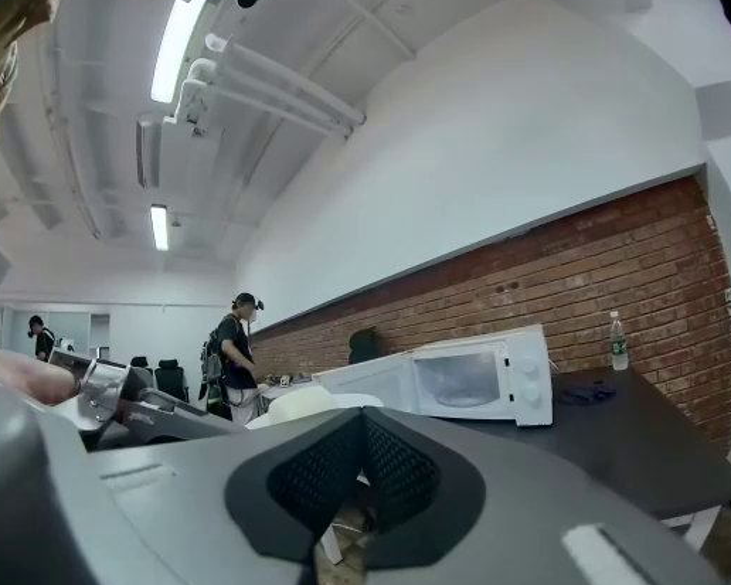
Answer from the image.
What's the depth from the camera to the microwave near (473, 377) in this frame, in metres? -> 0.635
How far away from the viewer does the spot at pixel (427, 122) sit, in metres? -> 1.131
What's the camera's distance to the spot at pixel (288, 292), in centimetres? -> 233.5
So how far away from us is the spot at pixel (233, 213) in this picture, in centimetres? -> 297.4
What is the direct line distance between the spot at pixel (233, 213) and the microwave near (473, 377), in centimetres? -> 371.6
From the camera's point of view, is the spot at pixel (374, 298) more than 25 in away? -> yes
